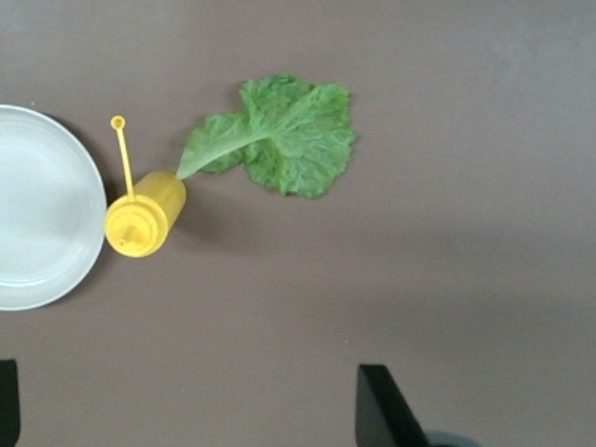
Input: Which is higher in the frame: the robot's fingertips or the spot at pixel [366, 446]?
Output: the robot's fingertips
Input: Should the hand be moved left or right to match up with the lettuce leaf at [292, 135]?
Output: right
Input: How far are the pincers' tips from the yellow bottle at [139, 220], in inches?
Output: roughly 10.2 in
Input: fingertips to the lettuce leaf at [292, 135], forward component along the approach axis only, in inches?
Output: roughly 15.0 in
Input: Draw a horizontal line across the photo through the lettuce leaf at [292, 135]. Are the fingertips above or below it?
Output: below
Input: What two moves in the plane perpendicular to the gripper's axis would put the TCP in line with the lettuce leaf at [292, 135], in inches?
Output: right 2.8 in and up 1.8 in
